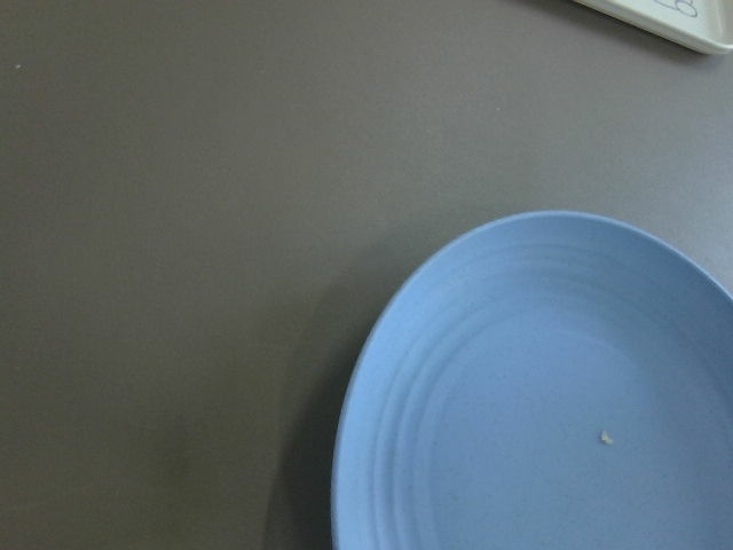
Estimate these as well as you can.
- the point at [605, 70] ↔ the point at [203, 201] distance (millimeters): 248
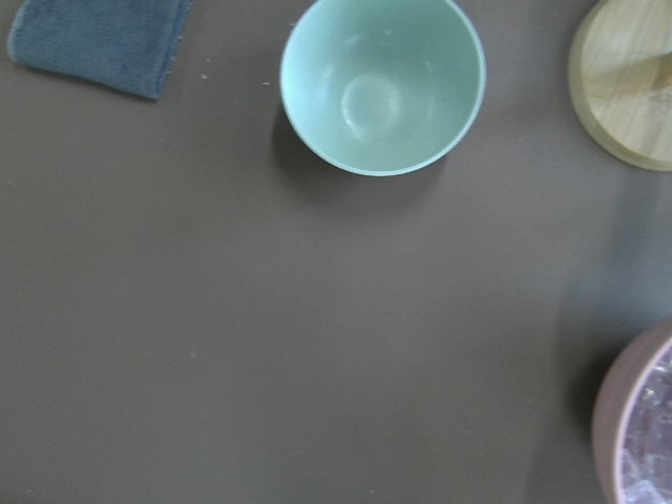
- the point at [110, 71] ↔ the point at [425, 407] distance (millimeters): 354
